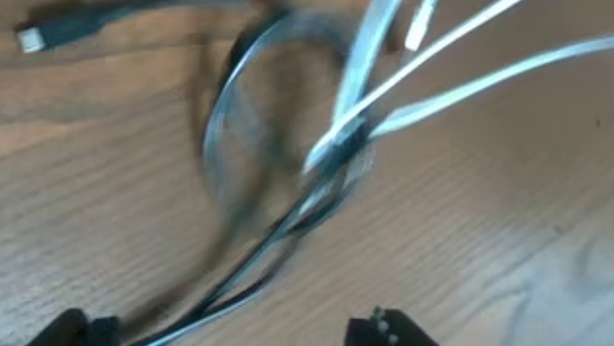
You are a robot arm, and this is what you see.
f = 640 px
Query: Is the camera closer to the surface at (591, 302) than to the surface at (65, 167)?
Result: no
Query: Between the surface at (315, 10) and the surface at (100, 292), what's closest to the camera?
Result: surface at (100, 292)
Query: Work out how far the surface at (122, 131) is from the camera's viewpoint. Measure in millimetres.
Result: 222
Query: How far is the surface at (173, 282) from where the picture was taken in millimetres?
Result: 238
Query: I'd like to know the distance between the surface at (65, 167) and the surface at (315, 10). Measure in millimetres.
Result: 131
